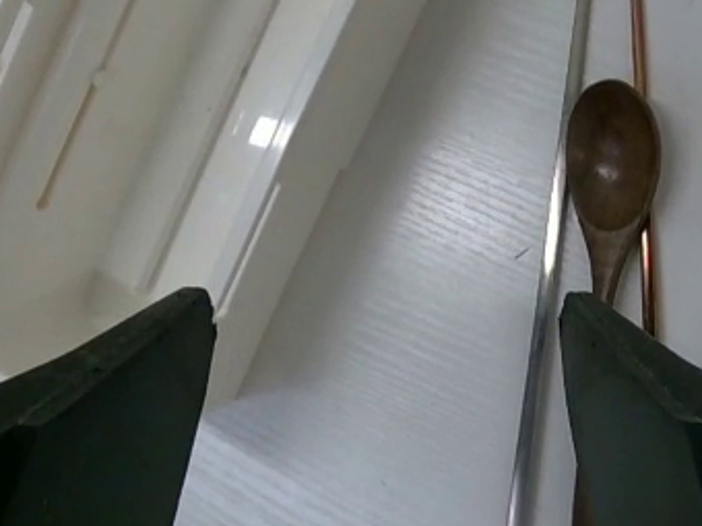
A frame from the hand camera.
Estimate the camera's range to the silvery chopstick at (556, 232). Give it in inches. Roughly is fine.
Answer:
11
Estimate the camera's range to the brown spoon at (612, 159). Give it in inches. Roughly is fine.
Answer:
10
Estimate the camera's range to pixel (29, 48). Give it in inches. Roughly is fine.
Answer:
11
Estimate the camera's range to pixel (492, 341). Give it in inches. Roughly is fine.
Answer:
11
